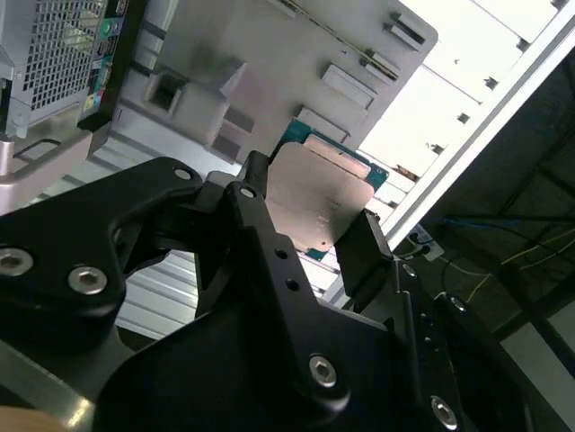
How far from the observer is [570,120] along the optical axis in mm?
1145

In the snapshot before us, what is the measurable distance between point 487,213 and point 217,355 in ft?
4.791

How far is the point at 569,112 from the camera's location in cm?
113.4

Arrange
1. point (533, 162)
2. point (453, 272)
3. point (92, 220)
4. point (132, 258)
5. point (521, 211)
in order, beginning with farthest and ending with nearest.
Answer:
point (453, 272) > point (521, 211) > point (533, 162) > point (132, 258) > point (92, 220)

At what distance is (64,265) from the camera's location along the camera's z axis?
6.2 cm

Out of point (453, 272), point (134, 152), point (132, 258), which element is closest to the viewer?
point (132, 258)

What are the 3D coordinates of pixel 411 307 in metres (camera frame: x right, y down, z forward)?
(0.035, 0.026, 0.098)

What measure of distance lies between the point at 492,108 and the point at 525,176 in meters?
1.082

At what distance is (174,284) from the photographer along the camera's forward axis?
0.496 metres

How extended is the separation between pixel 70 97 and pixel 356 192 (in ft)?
0.852

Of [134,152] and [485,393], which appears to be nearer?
[485,393]

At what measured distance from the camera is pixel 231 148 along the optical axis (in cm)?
36.7

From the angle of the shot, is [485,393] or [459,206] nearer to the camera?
[485,393]

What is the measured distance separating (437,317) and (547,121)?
1.368m

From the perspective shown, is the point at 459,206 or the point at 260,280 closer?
the point at 260,280

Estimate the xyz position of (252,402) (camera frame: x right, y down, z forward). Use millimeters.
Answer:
(-6, 33, 61)

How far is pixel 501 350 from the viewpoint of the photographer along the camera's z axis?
3.99 inches

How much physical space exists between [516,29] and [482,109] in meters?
0.074

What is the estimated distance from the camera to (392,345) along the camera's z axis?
8.9 cm

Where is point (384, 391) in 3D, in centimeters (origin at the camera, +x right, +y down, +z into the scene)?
(2.1, 3.8, 7.4)

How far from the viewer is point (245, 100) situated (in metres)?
0.356

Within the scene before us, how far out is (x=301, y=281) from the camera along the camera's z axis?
0.273ft

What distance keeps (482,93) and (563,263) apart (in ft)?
4.887
